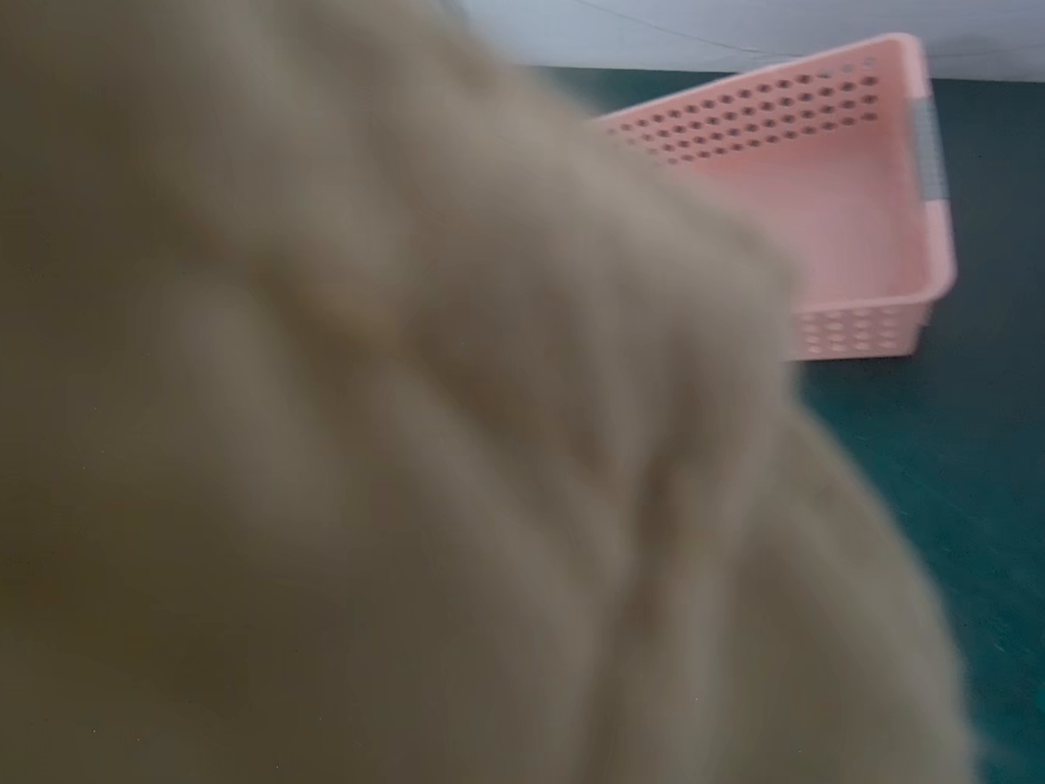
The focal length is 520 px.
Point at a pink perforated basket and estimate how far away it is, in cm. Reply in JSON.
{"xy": [829, 176], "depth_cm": 44.7}
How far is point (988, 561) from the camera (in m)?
0.294
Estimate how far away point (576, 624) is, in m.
0.083
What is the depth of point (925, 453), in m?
0.330
